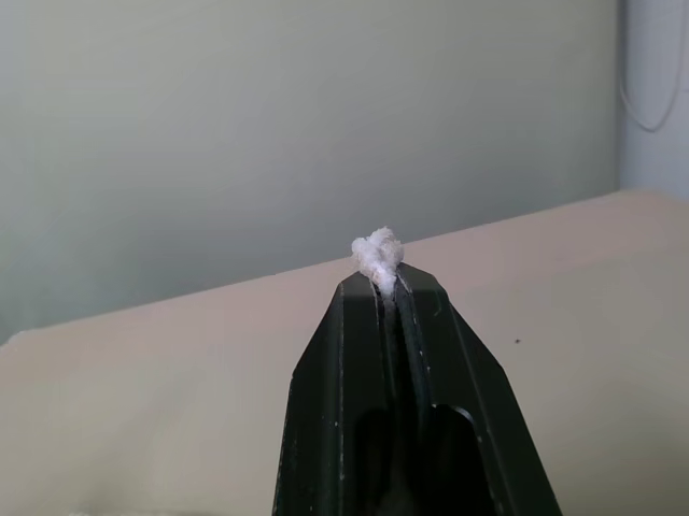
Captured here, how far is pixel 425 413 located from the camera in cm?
6.0

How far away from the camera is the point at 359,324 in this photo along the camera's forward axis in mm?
70

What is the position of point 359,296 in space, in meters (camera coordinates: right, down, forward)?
(0.004, 0.007, 0.078)

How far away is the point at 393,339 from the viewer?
0.079 metres

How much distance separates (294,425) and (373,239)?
1.89 inches

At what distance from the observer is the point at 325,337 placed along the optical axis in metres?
0.071

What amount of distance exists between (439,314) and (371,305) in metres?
0.012

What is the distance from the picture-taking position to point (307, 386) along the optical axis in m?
0.064

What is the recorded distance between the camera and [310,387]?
63 millimetres

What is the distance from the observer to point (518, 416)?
0.061m

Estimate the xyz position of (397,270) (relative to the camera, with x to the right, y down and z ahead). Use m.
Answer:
(0.012, 0.003, 0.089)

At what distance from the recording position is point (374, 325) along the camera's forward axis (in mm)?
70

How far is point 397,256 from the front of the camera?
3.64 inches

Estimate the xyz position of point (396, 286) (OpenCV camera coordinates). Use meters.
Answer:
(0.012, 0.006, 0.085)
